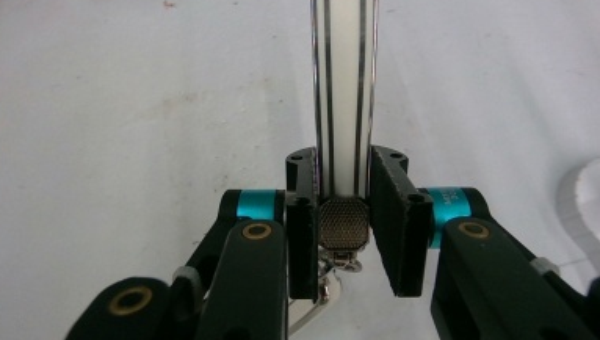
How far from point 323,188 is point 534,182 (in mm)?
165

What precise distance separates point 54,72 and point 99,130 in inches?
2.68

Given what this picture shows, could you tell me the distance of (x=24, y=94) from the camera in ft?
0.80

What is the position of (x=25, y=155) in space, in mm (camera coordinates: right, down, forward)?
(-179, -9, 225)

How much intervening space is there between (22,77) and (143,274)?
181 millimetres

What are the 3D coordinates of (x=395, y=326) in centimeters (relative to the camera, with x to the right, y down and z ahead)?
(4.8, 7.9, 17.1)

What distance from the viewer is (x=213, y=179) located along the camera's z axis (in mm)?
209

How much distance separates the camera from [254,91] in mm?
231

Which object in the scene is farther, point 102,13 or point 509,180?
point 102,13

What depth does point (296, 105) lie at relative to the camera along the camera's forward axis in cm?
22.4

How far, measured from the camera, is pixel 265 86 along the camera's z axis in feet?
0.76

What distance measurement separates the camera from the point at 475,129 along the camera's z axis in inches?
8.17

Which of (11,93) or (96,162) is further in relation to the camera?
(11,93)

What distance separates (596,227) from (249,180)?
0.612 ft

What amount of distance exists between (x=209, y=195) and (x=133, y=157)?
58 millimetres

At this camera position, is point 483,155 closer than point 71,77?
Yes

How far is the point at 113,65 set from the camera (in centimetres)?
24.9

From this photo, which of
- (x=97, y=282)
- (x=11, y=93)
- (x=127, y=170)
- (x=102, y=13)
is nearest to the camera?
(x=97, y=282)

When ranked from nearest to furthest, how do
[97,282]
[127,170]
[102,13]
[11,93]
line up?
[97,282] < [127,170] < [11,93] < [102,13]

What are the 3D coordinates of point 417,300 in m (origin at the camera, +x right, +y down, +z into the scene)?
(0.061, 0.067, 0.174)

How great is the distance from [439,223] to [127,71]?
9.68 inches

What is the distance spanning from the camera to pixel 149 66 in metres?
0.25

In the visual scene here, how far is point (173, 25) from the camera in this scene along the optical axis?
0.26m
